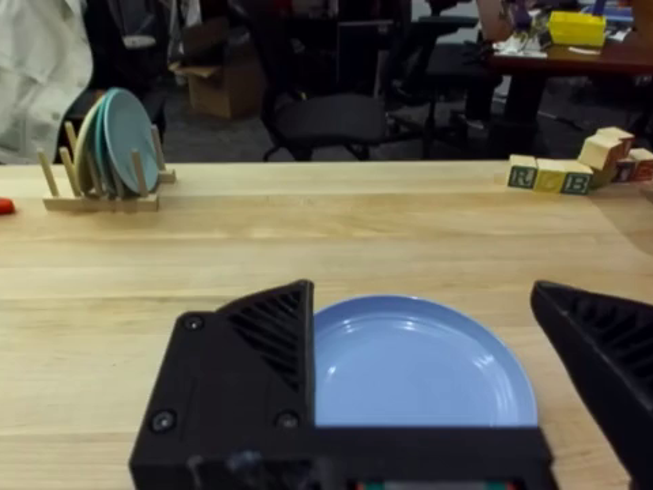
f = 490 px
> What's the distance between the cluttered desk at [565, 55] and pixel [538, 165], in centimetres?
Somewhere around 118.5cm.
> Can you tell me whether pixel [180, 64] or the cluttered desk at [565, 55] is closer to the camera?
The cluttered desk at [565, 55], by the look of it.
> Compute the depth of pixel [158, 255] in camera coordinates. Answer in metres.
Roughly 0.492m.
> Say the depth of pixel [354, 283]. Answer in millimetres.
Depth: 462mm.
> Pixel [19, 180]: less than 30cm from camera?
No.
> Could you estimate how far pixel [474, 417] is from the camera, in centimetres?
Close to 34.3cm.
